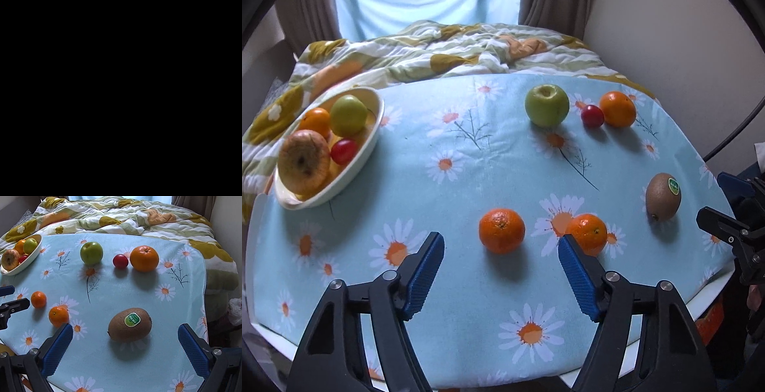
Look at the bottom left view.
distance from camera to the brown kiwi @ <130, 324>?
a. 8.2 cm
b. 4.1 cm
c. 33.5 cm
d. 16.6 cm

d. 16.6 cm

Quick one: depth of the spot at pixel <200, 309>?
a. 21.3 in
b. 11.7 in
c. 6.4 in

c. 6.4 in

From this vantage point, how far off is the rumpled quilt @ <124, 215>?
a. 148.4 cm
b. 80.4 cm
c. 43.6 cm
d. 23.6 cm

b. 80.4 cm

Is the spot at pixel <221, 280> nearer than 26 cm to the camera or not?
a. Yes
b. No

b. No

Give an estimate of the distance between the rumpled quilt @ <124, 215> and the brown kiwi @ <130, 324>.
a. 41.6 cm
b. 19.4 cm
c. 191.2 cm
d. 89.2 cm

d. 89.2 cm

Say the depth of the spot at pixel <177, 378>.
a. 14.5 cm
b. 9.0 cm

a. 14.5 cm

